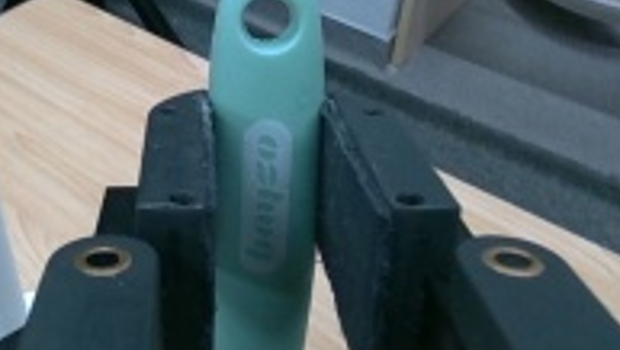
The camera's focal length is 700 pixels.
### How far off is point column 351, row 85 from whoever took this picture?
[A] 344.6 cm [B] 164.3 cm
[B] 164.3 cm

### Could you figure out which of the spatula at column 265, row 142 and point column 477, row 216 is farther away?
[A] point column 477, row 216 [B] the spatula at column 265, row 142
[A] point column 477, row 216

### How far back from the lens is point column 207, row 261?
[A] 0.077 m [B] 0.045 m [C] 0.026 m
[A] 0.077 m

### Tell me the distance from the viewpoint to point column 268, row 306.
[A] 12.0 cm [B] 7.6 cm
[A] 12.0 cm

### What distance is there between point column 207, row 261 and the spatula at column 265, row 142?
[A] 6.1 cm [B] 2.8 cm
[B] 2.8 cm

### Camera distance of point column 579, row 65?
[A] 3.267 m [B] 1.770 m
[B] 1.770 m

